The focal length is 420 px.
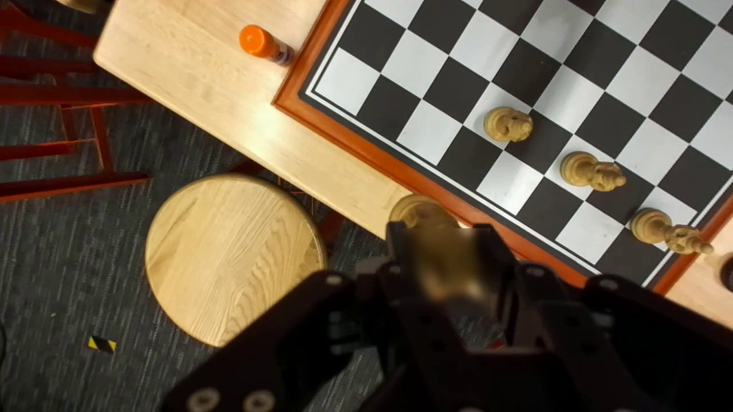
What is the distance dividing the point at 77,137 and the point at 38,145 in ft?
0.40

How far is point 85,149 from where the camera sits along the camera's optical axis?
1390 mm

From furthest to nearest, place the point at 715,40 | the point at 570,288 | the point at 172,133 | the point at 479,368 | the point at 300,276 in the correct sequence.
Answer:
the point at 172,133, the point at 300,276, the point at 715,40, the point at 570,288, the point at 479,368

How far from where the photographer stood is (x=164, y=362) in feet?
5.00

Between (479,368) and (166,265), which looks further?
(166,265)

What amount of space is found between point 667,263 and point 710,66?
158 mm

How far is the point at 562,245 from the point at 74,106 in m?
1.48

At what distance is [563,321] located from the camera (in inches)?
3.79

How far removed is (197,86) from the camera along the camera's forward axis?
1.232 feet

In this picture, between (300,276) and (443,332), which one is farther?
(300,276)

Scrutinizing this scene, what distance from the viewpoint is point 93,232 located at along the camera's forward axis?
145.5cm

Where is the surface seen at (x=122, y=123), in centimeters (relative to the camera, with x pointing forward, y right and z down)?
(134.7, -78.5, -26.7)

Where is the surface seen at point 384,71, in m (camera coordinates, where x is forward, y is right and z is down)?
(0.340, 0.014, -0.109)

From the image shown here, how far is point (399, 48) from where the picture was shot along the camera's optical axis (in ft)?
1.10

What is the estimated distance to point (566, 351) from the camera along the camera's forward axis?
86 mm

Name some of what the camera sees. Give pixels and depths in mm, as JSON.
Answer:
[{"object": "stool", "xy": [235, 260], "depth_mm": 740}]

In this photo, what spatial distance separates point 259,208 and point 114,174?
2.627 ft

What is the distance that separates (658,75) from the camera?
32.4cm
